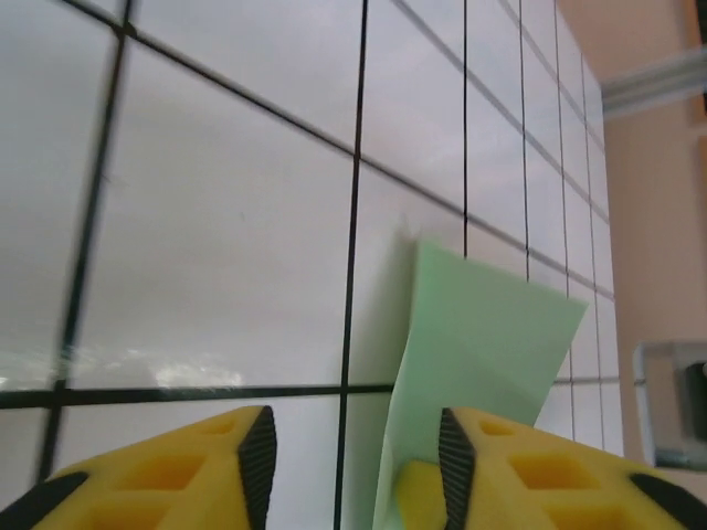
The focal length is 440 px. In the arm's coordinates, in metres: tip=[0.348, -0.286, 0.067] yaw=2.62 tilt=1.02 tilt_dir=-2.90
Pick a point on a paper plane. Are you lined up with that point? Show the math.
Paper plane: pixel (486, 342)
Going straight down, the gripper lands at: (209, 402)
Offset right in the image ≈ 0.123 m
Offset up in the image ≈ 0.018 m
Image right, in the arm's axes = (cos(yaw), sin(yaw)) = (cos(2.62), sin(2.62)) = (-0.867, 0.498)
Image up, in the arm's axes = (-sin(yaw), cos(yaw)) = (-0.498, -0.867)
Move = offset right × image right + offset up × image up = 0.123 × (-0.867, 0.498) + 0.018 × (-0.498, -0.867) = (-0.116, 0.046) m
Goal = tip + move = (0.348, -0.286) + (-0.116, 0.046) = (0.232, -0.240) m
Length of the move = √((-0.116)² + 0.046²) = 0.125 m
Lined up (within 0.02 m)? 0.125 ≥ 0.02, so no
